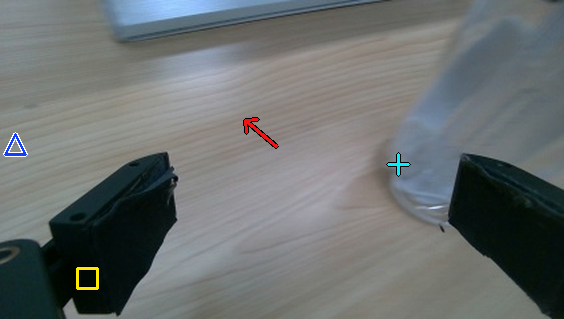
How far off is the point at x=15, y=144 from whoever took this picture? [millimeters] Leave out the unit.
164
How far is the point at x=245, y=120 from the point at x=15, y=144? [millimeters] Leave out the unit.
134
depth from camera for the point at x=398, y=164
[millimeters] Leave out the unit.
194
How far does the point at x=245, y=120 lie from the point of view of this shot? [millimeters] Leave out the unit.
200
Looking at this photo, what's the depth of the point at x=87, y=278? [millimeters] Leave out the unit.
60
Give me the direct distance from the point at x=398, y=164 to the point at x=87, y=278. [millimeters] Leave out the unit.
181
